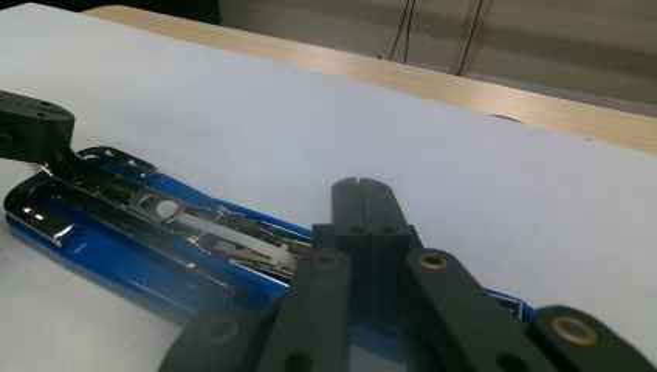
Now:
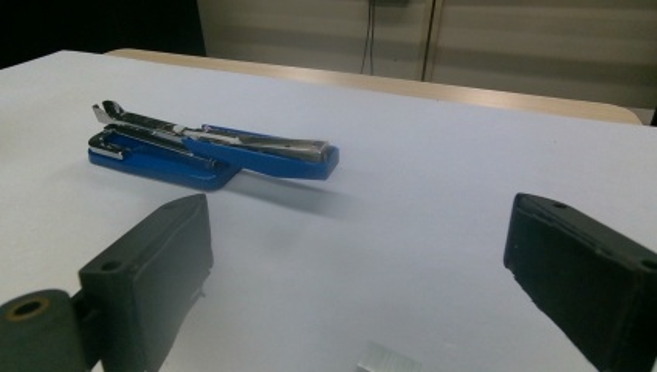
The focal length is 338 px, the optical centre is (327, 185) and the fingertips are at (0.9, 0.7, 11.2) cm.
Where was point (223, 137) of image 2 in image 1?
[254, 240]
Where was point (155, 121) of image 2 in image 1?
[127, 183]
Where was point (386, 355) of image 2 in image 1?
out of view
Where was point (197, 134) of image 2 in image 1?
[202, 225]
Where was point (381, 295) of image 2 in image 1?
out of view
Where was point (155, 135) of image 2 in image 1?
[125, 213]
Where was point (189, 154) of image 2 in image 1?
[185, 263]
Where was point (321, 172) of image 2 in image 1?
out of view
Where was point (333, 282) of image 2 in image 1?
out of view
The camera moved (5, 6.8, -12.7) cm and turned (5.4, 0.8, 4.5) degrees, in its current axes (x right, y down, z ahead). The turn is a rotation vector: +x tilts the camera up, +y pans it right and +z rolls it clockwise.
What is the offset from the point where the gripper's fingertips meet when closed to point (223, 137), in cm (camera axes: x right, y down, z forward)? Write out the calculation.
Match in image 1: (254, 240)
Lens distortion: small
With the camera's turn undone = (254, 240) rotated by (-5.4, -0.8, -4.5) degrees = (253, 279)
Parallax in y = 279 − 137 = 142 px
Pixels from centre = 279 − 185 = 94 px
Depth = (focal length × move down − pixels from centre × move ahead) / parallax = (338 × 6.8 − 94 × (-12.7)) / 142 = (2298.4 − (-1193.8)) / 142 = 3492.2 / 142 = 24.6 cm
Right of the camera = (x − centre x) × depth / focal length = (223 − 327) × 24.6 / 338 = -7.6 cm
Down from the camera = (y − centre y) × depth / focal length = (137 − 185) × 24.6 / 338 = -3.5 cm
From the fingertips = (right, down, depth) − fingertips = (-7.6, -3.5, 24.6) − (0.9, 0.7, 11.2) = (-8.5, -4.2, 13.4) cm
Between the fingers? no
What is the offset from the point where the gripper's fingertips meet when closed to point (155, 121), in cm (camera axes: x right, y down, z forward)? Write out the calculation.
Match in image 1: (127, 183)
Lens distortion: small
With the camera's turn undone = (127, 183) rotated by (-5.4, -0.8, -4.5) degrees = (121, 231)
Parallax in y = 231 − 121 = 110 px
Pixels from centre = 231 − 185 = 46 px
Depth = (focal length × move down − pixels from centre × move ahead) / parallax = (338 × 6.8 − 46 × (-12.7)) / 110 = (2298.4 − (-584.2)) / 110 = 2882.6 / 110 = 26.2 cm
Right of the camera ≈ -13.5 cm
Down from the camera ≈ -5.0 cm
From the fingertips = (right, down, depth) − fingertips = (-13.5, -5.0, 26.2) − (0.9, 0.7, 11.2) = (-14.4, -5.7, 15.0) cm
Between the fingers? no
